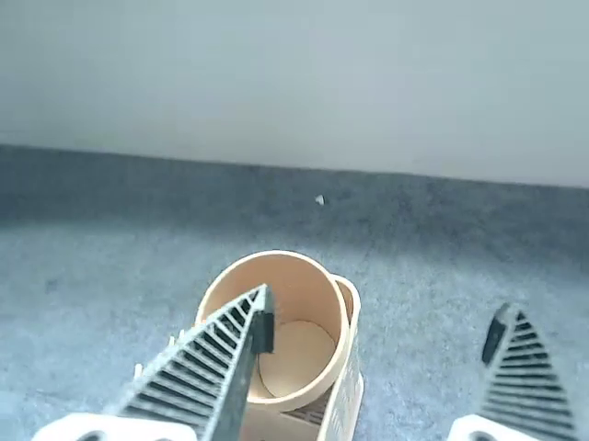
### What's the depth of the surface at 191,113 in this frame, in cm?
It's roughly 45.7 cm from the lens.

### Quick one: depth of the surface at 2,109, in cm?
I'd say 52.2 cm.

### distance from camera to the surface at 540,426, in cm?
The surface at 540,426 sits about 7.6 cm away.

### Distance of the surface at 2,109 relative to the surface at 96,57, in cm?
Around 20.3 cm.

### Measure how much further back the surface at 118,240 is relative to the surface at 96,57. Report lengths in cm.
Approximately 6.5 cm.

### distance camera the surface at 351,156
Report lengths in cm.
That's 46.3 cm.

